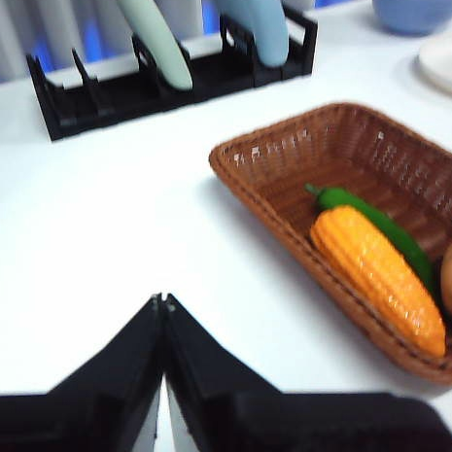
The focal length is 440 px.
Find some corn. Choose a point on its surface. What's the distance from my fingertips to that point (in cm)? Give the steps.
Where the fingertips would meet: at (162, 308), depth: about 13.3 cm
Corn: at (353, 245), depth: about 34.9 cm
Forward = object depth - fingertip depth = 34.9 - 13.3 = 21.6 cm
Right of the fingertips: about 15.0 cm
Down from the fingertips: about -0.6 cm
Total distance = sqrt(forward^2 + right^2 + down^2) = sqrt(21.6^2 + 15.0^2 + (-0.6)^2) = 26.3 cm
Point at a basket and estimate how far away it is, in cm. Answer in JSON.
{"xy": [348, 146], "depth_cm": 50.6}
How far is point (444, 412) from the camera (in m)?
0.31
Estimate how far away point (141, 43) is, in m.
0.59
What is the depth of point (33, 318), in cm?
40.1
